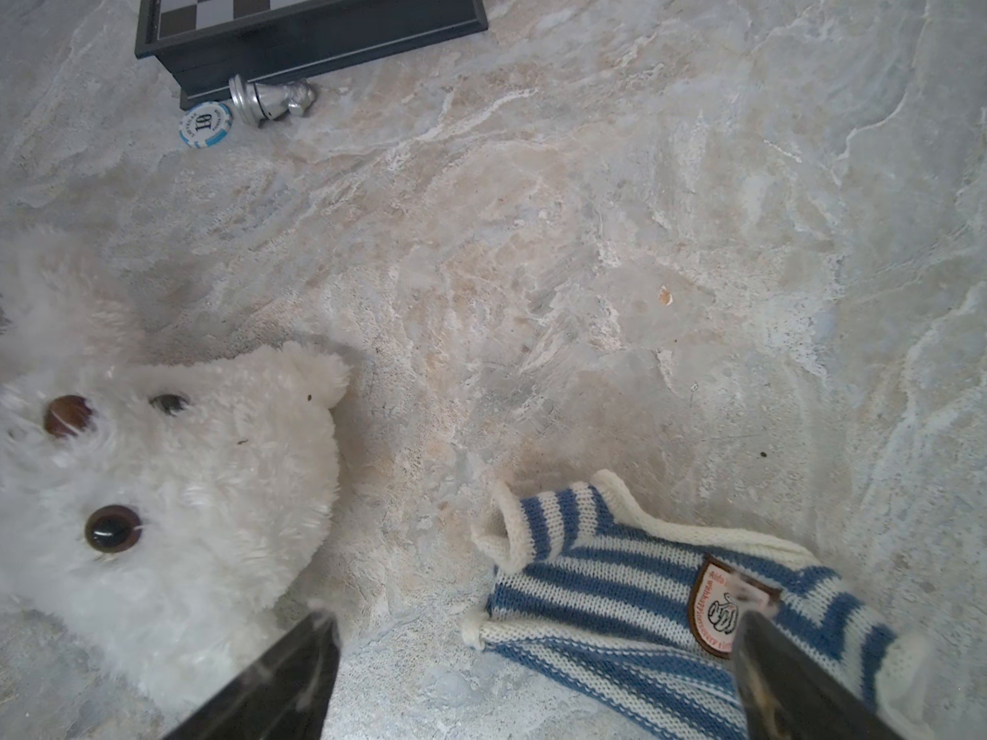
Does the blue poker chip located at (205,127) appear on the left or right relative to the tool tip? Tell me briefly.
Measured against the claw, the blue poker chip located at (205,127) lies left.
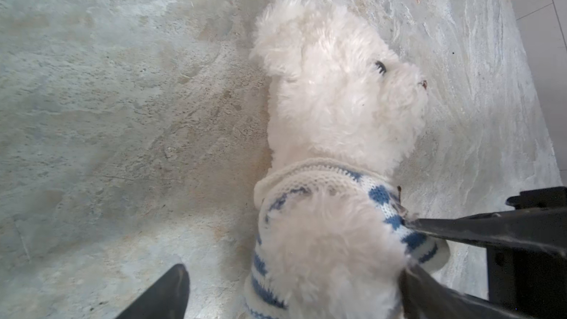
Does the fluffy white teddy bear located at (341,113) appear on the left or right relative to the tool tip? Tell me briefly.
Measured against the claw, the fluffy white teddy bear located at (341,113) lies right.
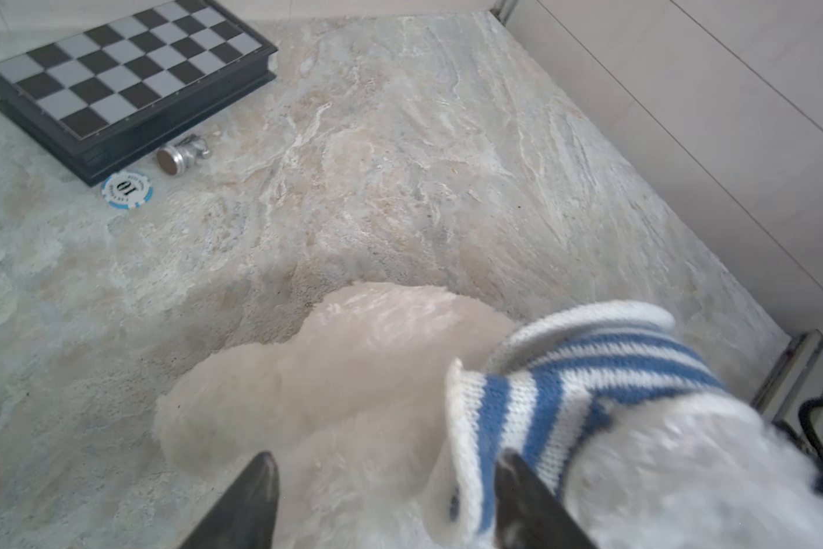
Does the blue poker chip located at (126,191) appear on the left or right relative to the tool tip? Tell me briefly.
Measured against the claw, the blue poker chip located at (126,191) lies left.
